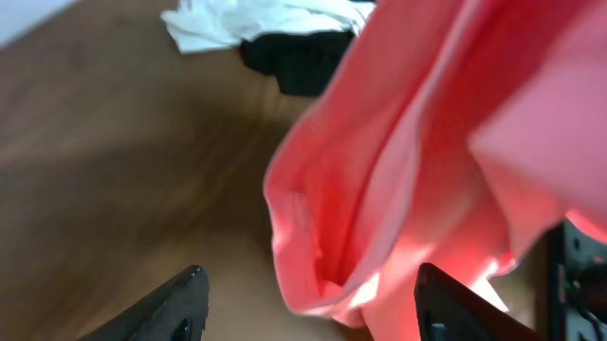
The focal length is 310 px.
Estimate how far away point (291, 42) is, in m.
0.432
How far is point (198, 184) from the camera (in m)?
0.348
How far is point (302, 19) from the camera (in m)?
0.431
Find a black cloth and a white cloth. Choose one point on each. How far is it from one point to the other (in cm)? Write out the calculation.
Black cloth: pixel (300, 58), depth ≈ 43.9 cm
White cloth: pixel (210, 24), depth ≈ 44.6 cm
Gap across the image ≈ 14.2 cm
Depth gap = 44.6 − 43.9 = 0.7 cm
Distance = √(gap across the image² + depth gap²) = √(14.2² + 0.7²) = 14.2 cm
